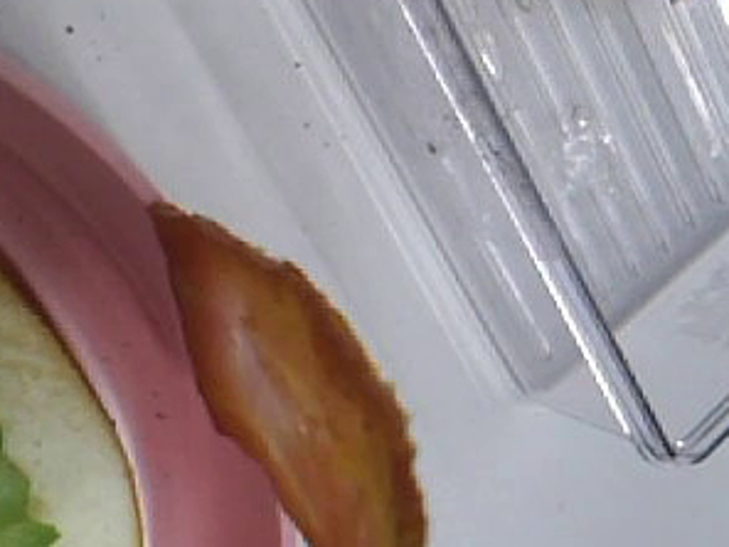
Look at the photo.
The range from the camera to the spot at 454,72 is 22 centimetres.
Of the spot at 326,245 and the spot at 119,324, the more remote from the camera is the spot at 326,245.
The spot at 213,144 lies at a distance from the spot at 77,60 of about 3 centimetres.
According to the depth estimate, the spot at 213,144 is 25 centimetres from the camera.
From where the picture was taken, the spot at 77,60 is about 23 centimetres away.
